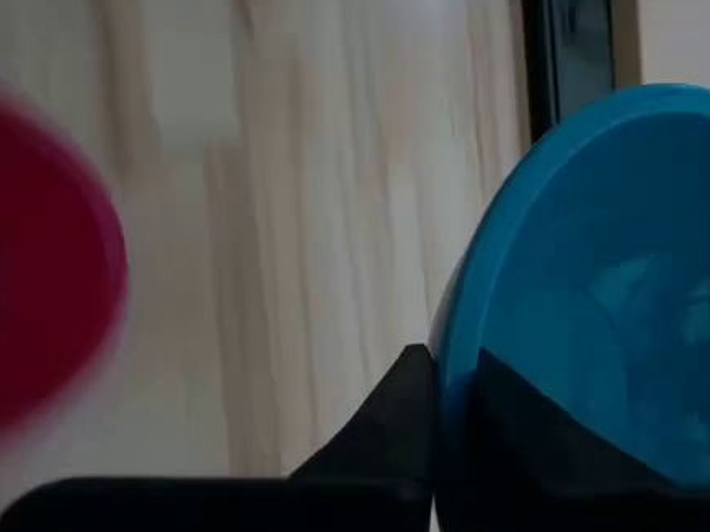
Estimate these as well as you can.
- Depth reading at the blue bowl seen at column 665, row 322?
- 14.6 centimeters.
- Judging from the image, how far is the blue bowl seen at column 665, row 322 from the spot at pixel column 634, row 361?
- 1.5 centimeters.
- In the actual world, the spot at pixel column 518, row 291 is how far from the spot at pixel column 38, row 452?
- 19.7 centimeters.
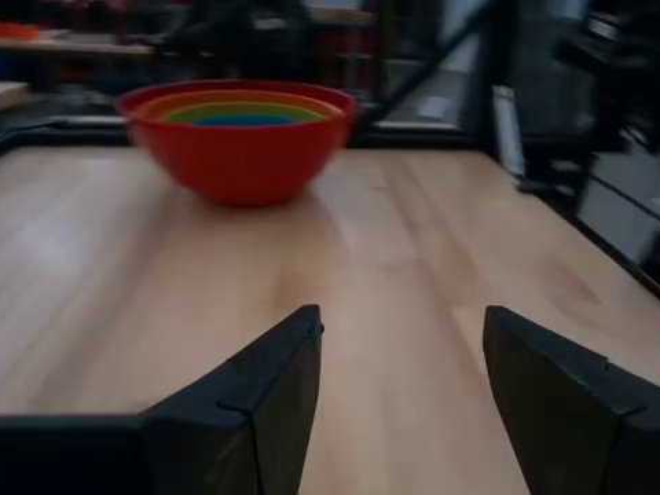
- Depth reading at the red bowl seen at column 238, row 138?
- 42.6 centimeters.
- Judging from the image, how far is the spot at pixel column 2, row 105 from the red bowl seen at column 238, row 138?
- 69.1 centimeters.
- In the actual world, the spot at pixel column 400, row 123 is how far from the spot at pixel column 514, row 116?
- 20.4 centimeters.
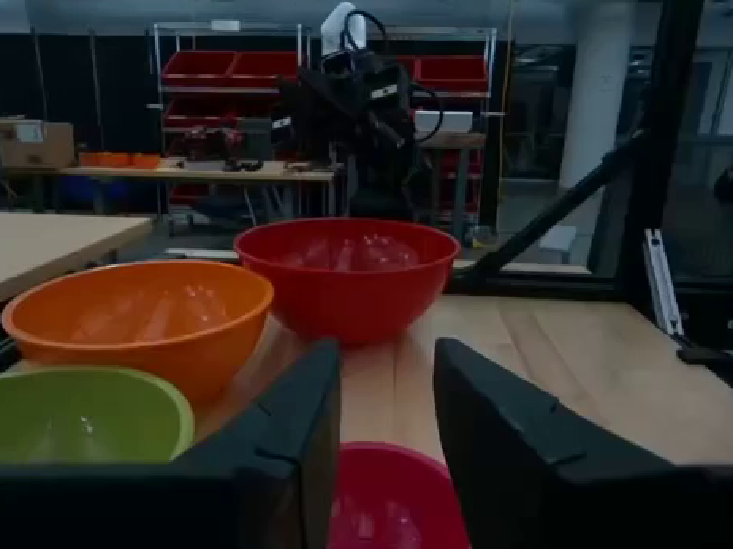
- Depth reading at the spot at pixel column 11, row 67?
- 422.5 centimeters.
- Judging from the image, how far is the spot at pixel column 235, row 412 from the pink bowl seen at column 387, row 500?
- 18.4 centimeters.
- In the actual world, the spot at pixel column 634, row 378 is how far from the spot at pixel column 132, row 329?
- 51.4 centimeters.
